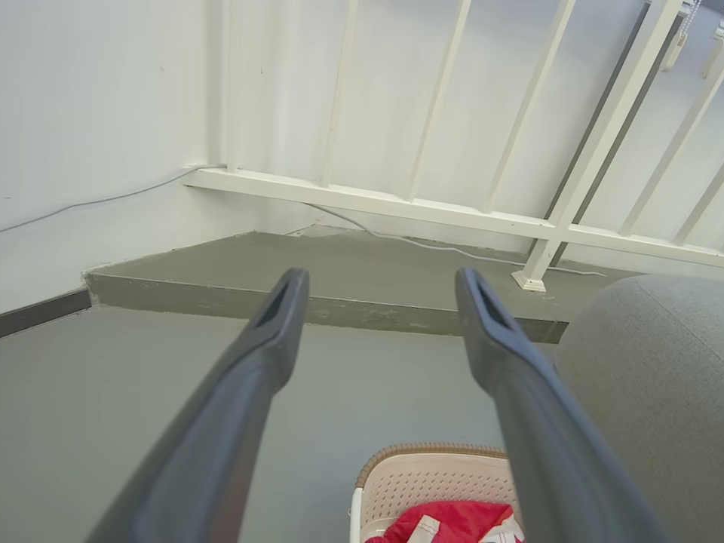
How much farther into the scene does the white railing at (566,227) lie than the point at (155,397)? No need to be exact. 27 centimeters
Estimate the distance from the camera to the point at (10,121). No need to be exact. 44 centimeters
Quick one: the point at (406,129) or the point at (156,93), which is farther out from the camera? the point at (406,129)
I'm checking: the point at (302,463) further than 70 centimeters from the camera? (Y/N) N
